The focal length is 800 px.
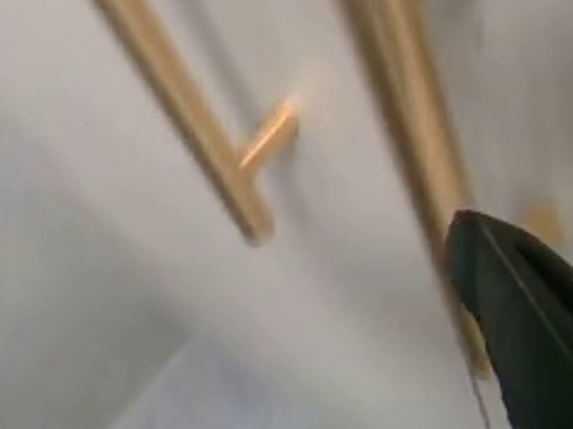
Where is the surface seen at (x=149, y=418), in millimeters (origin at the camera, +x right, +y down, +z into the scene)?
(-150, 227, 869)

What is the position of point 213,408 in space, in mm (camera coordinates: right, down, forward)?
(-80, 212, 871)

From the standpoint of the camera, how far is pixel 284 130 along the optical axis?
0.890ft

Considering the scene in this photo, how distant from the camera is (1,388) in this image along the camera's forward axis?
69.7 centimetres

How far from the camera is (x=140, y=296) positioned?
0.768 meters

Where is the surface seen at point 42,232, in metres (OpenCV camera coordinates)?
(-0.204, 0.015, 0.650)

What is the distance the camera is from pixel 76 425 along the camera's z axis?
79.0 cm

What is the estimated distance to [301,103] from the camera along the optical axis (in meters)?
0.264

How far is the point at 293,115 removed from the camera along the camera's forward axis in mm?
271

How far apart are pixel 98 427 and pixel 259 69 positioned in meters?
0.645

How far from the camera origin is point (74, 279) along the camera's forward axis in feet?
2.282

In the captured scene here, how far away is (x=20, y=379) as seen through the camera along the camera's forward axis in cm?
70.9

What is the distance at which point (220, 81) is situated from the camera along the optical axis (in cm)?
28.4
